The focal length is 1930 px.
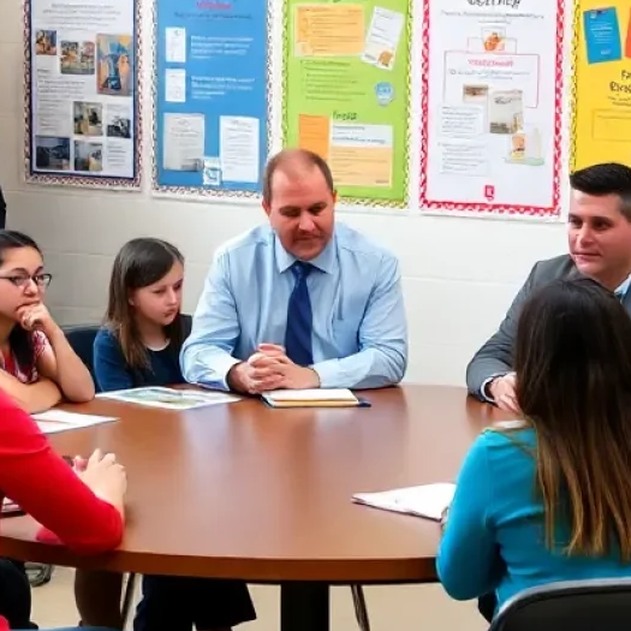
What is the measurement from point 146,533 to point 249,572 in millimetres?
235

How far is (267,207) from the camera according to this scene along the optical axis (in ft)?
15.5

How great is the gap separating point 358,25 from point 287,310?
6.47 feet

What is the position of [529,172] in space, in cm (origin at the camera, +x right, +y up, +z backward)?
(68, 46, -617)

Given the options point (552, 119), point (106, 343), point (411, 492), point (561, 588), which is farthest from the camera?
point (552, 119)

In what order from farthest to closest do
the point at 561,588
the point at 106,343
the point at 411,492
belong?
the point at 106,343, the point at 411,492, the point at 561,588

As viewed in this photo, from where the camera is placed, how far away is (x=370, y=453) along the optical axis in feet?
12.5

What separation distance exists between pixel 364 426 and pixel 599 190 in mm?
779

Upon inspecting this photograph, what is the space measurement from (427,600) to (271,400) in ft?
4.70

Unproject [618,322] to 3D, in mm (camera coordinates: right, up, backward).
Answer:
(455, -11, -2900)

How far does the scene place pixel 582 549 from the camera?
2854 millimetres

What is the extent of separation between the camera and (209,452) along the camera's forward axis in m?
3.78

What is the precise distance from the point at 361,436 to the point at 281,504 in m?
0.63

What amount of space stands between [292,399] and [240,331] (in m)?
0.38

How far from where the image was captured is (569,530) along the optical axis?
2872 mm

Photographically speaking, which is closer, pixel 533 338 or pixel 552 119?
pixel 533 338

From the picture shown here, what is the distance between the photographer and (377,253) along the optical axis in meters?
4.72

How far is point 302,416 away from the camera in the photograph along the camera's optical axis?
4202 millimetres

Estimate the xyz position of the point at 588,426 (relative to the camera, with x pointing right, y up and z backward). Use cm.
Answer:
(41, -16, -287)

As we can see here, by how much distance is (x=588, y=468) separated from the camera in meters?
2.85

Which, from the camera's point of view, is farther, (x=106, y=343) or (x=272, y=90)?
(x=272, y=90)

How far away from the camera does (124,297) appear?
4.64 meters

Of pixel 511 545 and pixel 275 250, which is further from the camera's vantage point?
pixel 275 250
